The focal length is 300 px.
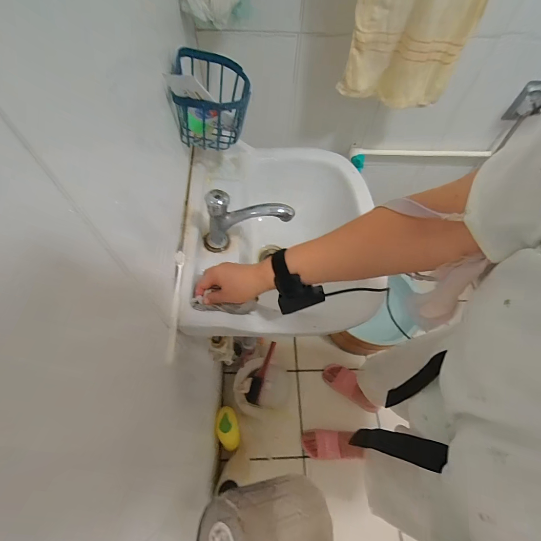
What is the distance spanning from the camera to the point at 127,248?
54.3 centimetres

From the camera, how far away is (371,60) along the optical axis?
2.260 feet

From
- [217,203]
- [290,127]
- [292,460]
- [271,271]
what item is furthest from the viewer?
[292,460]

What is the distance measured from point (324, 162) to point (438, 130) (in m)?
0.543

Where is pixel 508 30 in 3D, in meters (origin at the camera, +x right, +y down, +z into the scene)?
(0.598, -0.602, 0.749)

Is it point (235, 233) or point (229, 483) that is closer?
point (235, 233)

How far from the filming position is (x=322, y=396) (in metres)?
1.209

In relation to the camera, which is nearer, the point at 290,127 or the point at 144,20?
the point at 144,20

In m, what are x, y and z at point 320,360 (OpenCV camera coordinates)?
(0.216, 0.385, 1.276)

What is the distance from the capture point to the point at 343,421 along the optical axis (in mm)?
1163

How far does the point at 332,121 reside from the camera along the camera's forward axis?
3.194ft

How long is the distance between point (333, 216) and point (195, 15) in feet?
1.577

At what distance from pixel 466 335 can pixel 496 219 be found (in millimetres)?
108

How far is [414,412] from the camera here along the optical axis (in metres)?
0.414

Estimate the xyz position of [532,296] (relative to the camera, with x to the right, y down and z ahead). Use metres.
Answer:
(0.183, 0.018, 0.208)

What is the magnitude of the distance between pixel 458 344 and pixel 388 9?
0.683 m

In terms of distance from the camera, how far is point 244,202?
69.8cm

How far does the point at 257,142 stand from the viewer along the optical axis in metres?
1.007

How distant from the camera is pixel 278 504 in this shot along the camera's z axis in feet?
0.896

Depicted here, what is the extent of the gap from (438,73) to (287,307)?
2.200 ft

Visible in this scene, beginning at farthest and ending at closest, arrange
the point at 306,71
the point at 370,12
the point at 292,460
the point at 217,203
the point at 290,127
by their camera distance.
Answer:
the point at 292,460, the point at 290,127, the point at 306,71, the point at 370,12, the point at 217,203

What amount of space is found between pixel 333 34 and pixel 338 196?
1.322ft
